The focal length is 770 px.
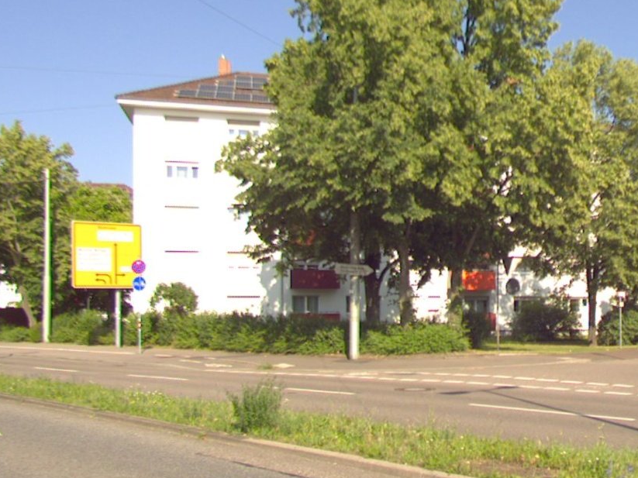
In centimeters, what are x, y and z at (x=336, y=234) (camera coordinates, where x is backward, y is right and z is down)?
(-3317, 86, -18)

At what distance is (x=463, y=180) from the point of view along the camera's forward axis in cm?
2222

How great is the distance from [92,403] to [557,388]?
8769mm

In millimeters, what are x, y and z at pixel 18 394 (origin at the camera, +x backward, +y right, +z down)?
(-14720, -5124, 2688)

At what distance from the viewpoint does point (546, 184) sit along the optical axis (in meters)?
23.3

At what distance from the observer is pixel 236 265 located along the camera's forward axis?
49.8 metres

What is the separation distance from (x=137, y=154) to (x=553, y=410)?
41.5 metres

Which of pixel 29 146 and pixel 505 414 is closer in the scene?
pixel 505 414

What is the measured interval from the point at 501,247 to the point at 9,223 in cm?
2855

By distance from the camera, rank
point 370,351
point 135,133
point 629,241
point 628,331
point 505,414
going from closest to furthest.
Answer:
1. point 505,414
2. point 370,351
3. point 629,241
4. point 628,331
5. point 135,133

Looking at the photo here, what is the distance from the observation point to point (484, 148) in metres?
25.7

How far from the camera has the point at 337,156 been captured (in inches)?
939

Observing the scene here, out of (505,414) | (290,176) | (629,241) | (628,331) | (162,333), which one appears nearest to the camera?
(505,414)

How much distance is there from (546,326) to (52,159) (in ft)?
112

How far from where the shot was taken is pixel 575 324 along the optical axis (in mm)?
42567

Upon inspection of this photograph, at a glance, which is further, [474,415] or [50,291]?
[50,291]

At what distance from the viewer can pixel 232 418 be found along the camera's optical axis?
10.0m

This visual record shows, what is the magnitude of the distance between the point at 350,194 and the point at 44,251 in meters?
29.9

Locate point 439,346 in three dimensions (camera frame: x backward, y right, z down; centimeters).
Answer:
(-2605, 413, 355)

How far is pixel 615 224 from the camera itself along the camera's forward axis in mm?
33590

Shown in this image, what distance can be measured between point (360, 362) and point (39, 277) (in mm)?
30375

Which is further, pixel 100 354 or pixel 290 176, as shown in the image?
pixel 100 354

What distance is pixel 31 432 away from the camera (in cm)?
1063
